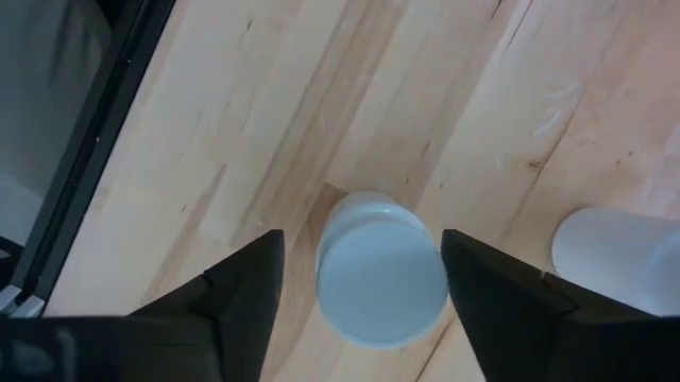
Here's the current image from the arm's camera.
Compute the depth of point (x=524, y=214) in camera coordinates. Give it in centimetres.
roughly 16.0 cm
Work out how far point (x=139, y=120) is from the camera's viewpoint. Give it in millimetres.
roughly 161 mm
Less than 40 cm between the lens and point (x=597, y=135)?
yes
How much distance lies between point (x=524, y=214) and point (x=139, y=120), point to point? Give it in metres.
roughly 0.185 m
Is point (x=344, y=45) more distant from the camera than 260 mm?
no
